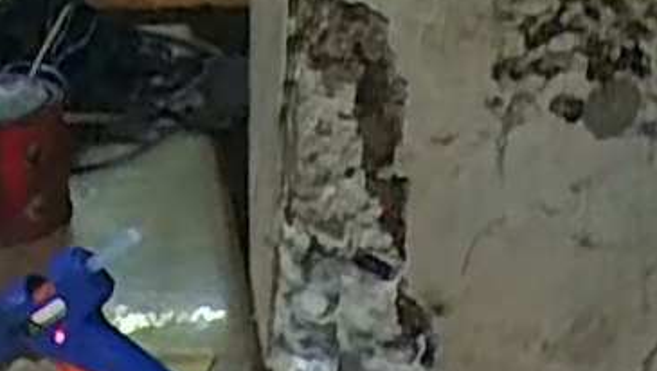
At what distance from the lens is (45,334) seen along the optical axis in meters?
0.56

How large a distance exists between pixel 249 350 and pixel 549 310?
0.706ft

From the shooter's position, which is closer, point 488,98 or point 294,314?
point 488,98

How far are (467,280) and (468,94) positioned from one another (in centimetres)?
8.7

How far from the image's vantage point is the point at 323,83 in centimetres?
49.9

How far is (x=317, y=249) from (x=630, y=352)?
149mm

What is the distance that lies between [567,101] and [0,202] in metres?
0.42

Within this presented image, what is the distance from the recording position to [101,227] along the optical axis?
0.85 m

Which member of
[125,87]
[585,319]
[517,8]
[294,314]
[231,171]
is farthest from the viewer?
[125,87]

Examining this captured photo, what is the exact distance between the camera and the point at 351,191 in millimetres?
511

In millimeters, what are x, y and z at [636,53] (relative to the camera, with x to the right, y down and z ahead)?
(121, -52, 486)

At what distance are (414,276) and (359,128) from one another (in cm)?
7.3

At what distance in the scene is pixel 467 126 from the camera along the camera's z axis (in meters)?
0.49

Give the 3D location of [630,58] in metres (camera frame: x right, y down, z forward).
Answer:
(0.119, -0.050, 0.487)

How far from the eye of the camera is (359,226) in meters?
0.51

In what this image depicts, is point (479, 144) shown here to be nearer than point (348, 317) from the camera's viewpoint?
Yes

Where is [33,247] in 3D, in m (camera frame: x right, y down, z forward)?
(-0.204, 0.043, 0.811)

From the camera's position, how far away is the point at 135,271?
2.591 feet

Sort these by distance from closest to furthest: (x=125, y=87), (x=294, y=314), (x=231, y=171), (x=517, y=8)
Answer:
(x=517, y=8)
(x=294, y=314)
(x=231, y=171)
(x=125, y=87)

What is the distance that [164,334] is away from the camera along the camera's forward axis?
65.6 cm

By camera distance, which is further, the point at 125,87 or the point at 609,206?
the point at 125,87

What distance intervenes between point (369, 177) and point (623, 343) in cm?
14.3

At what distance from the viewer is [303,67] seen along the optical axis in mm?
497
